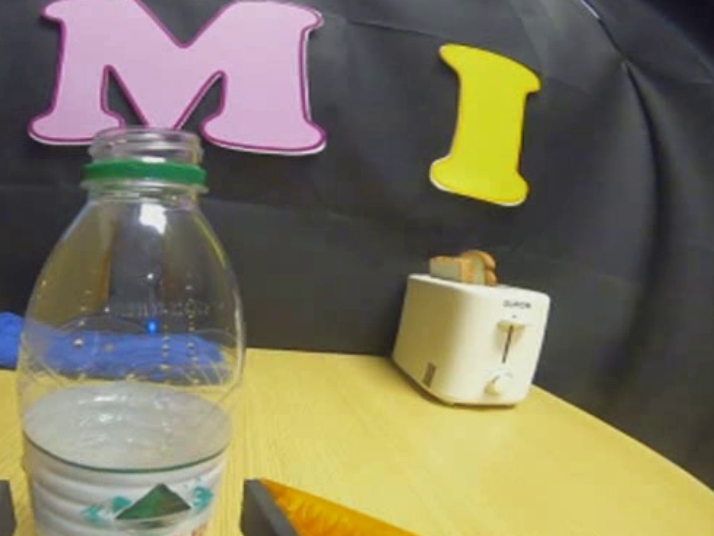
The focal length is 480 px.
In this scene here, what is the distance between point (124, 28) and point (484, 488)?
744mm

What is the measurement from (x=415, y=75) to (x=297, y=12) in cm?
20.7

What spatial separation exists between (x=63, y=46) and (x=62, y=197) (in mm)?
263

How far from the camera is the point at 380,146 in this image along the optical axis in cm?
71.4

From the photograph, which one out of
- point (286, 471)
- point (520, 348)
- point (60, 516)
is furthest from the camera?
point (520, 348)

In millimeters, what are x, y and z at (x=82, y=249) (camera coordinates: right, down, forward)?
(-74, -8, 118)

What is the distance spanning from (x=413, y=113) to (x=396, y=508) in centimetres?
63.2

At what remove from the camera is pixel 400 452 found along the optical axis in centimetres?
40.1

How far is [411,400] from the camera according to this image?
556mm

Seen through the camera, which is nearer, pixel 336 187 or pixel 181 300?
pixel 181 300

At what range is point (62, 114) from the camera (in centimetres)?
54.6

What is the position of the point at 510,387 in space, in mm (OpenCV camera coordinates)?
(208, 150, 581)

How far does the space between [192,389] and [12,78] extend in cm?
66.4

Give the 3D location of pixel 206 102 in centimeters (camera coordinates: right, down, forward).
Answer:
(-18.2, -26.6, 62.3)

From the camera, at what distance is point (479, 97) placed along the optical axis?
0.79 m

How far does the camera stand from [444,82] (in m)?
0.76

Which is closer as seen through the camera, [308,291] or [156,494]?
[156,494]

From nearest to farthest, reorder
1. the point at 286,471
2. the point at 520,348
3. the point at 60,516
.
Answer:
the point at 60,516 → the point at 286,471 → the point at 520,348

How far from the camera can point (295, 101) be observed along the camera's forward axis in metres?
0.66

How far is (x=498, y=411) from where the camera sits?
0.58 m

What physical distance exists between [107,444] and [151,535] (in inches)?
1.67

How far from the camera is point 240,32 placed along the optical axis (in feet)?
2.07

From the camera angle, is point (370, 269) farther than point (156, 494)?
Yes
